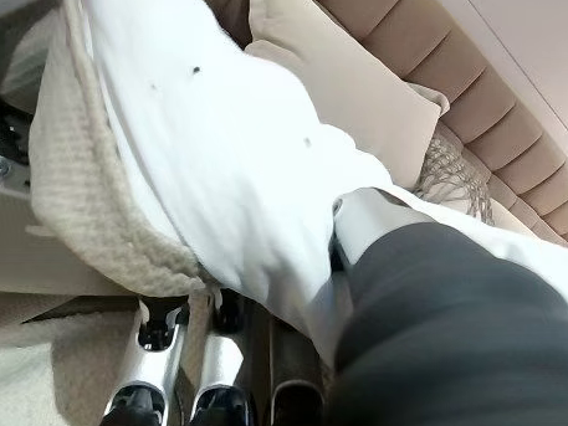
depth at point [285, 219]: 9.7 cm
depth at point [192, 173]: 9.5 cm
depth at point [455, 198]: 126.3 cm
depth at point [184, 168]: 9.5 cm
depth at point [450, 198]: 125.2 cm
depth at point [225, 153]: 9.8 cm
